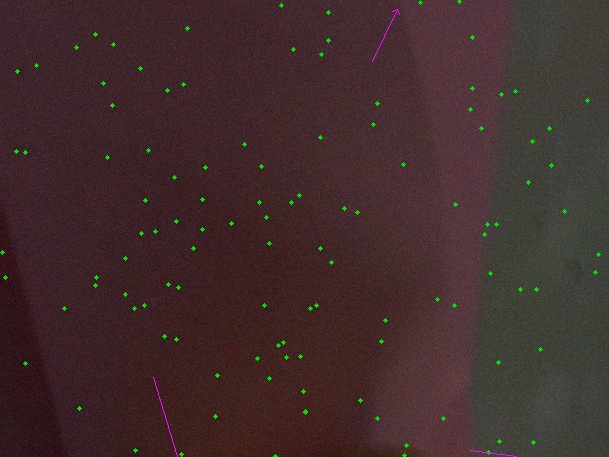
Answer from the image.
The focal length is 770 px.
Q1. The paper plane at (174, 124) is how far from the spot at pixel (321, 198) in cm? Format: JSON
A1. {"result_cm": 1.9}

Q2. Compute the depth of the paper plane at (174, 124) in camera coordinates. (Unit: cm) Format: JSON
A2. {"result_cm": 6.6}

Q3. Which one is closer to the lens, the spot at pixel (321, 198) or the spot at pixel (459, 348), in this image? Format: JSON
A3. {"result": "spot at pixel (321, 198)"}

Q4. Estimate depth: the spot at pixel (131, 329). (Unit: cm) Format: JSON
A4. {"result_cm": 6.8}

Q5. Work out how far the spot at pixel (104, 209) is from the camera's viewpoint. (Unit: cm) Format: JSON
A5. {"result_cm": 6.4}

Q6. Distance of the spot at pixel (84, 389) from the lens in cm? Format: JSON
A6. {"result_cm": 6.7}

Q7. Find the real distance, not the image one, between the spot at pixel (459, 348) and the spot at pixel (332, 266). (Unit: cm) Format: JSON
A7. {"result_cm": 3.2}

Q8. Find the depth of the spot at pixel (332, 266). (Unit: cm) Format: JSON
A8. {"result_cm": 8.1}

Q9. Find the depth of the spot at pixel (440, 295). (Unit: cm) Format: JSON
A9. {"result_cm": 9.6}

